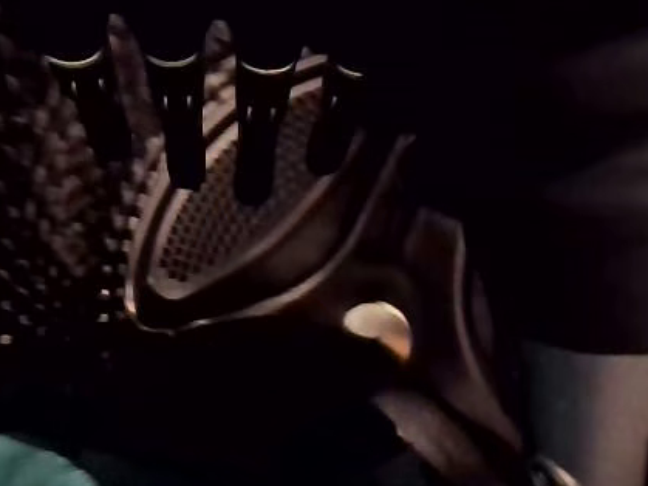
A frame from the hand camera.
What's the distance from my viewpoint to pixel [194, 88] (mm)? ~114 mm
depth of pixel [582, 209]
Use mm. ~72 mm
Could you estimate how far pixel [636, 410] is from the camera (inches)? ~3.7 in
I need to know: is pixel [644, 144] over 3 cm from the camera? Yes
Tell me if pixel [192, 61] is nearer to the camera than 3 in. No
